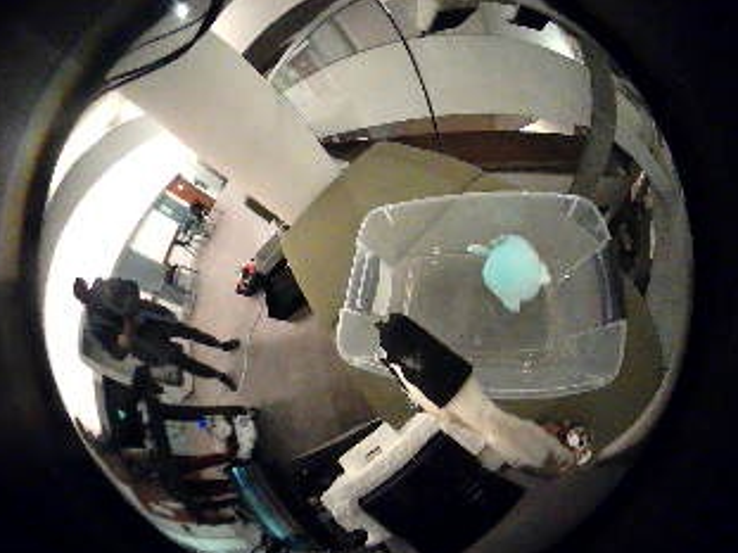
### Please tell me the depth of the point at 387,150 as seen from the camera. Measure in centimeters. No need to be exact. Tell me briefly.
Close to 74 centimetres.

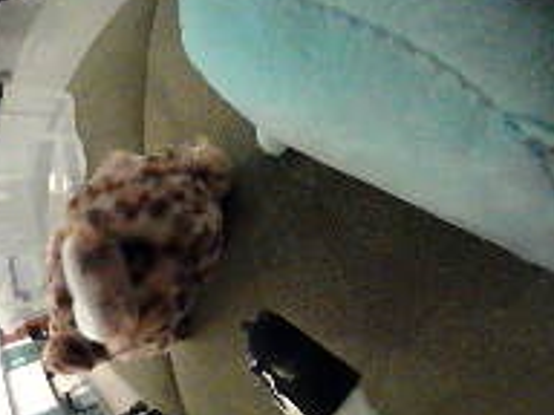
### Please tell me the depth of the point at 183,214 as seen from the camera. Measure in centimeters. No need to be exact. Tell me briefly.
Close to 7 centimetres.

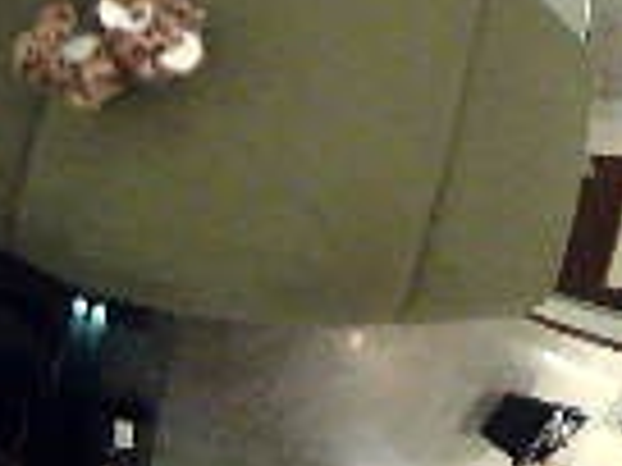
### Please tell me the depth of the point at 578,89 as seen from the camera. Measure in centimeters. No need to be exact. Tell me briefly.
Close to 70 centimetres.

